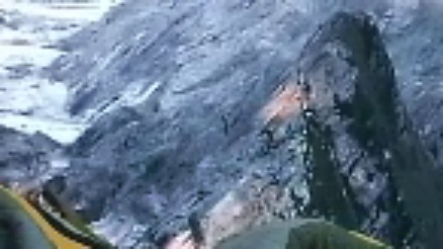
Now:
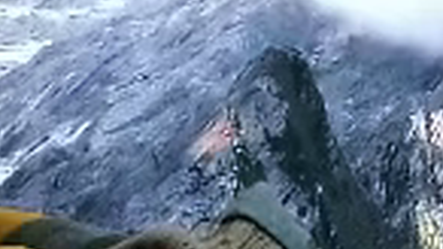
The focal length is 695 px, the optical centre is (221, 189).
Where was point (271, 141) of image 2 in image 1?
[341, 105]
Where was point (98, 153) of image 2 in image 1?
[168, 113]
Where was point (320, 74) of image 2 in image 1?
[389, 39]
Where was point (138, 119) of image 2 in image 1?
[207, 80]
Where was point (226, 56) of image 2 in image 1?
[295, 18]
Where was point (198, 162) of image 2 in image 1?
[268, 125]
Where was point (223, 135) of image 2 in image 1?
[292, 98]
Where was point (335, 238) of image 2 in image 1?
[401, 204]
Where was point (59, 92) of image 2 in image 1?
[128, 52]
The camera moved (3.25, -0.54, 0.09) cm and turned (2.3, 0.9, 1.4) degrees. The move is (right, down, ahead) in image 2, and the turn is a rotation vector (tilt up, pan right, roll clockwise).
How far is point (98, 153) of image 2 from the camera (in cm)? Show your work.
Same point in image 1: (168, 113)
Lens distortion: small
Corrected for the turn = (168, 113) rotated by (-2.3, -0.9, -1.4) degrees = (156, 142)
Parallax in x = 156 - 98 = 58 px
Pixels from centre = 156 - 221 = -65 px
Depth = (focal length × move right - pixels from centre × move ahead) / parallax = (695 × 3.25 - (-65) × 0.09) / 58 = (2258.75 - (-5.85)) / 58 = 2264.6 / 58 = 39.0 cm
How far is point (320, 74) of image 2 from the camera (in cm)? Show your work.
Same point in image 1: (389, 39)
Lens distortion: small
Corrected for the turn = (389, 39) rotated by (-2.3, -0.9, -1.4) degrees = (373, 65)
Parallax in x = 373 - 320 = 53 px
Pixels from centre = 373 - 221 = 152 px
Depth = (focal length × move right - pixels from centre × move ahead) / parallax = (695 × 3.25 - 152 × 0.09) / 53 = (2258.75 - 13.68) / 53 = 2245.07 / 53 = 42.4 cm
